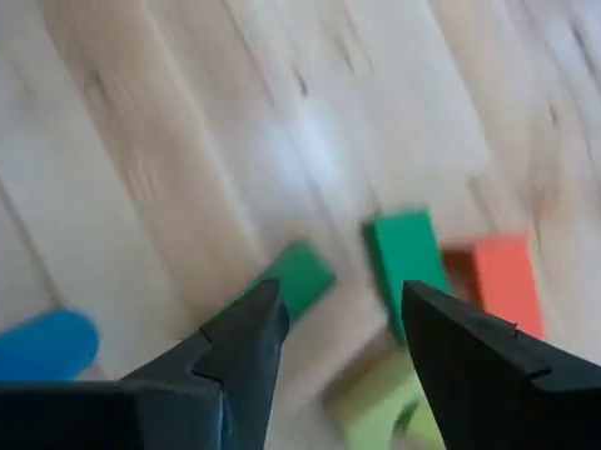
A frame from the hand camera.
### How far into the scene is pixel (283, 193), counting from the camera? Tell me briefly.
The distance between the lens and pixel (283, 193) is 19.5 centimeters.

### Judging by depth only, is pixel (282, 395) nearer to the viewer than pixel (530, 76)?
yes

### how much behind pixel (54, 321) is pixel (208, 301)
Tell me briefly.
The depth gap between pixel (54, 321) and the farther pixel (208, 301) is 2.7 centimeters.

